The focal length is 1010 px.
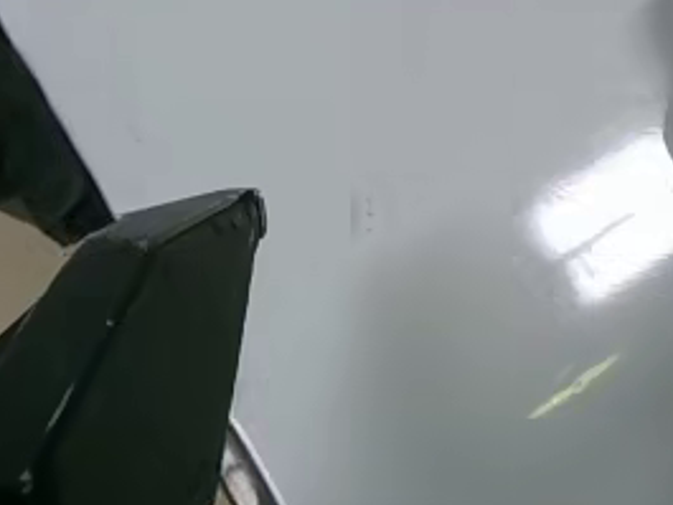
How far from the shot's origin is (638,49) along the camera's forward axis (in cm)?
14.0

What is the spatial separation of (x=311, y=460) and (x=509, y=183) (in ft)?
0.14

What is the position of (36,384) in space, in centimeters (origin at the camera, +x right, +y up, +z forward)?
(-1.9, -0.8, 7.0)

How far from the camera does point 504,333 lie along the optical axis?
0.420 ft

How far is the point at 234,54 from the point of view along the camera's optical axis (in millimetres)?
144

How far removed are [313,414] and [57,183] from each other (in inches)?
1.83

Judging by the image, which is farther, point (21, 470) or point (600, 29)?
point (600, 29)

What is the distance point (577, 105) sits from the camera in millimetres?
138

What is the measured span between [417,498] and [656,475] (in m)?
0.03

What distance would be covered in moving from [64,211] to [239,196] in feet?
0.14

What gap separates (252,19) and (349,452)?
0.06 meters

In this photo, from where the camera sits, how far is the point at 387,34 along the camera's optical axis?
14.3 cm

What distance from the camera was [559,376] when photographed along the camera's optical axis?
0.12 m

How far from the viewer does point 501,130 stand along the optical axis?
137 millimetres

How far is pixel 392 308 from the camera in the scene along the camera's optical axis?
0.429ft

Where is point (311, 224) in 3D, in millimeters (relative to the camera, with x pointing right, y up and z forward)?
(-3, 4, 136)

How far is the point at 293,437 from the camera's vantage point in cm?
12.7

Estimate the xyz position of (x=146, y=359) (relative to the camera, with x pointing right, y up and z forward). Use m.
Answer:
(-0.013, -0.008, 0.077)

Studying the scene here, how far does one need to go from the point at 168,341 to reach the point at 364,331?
0.168 feet

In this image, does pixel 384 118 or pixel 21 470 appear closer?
pixel 21 470
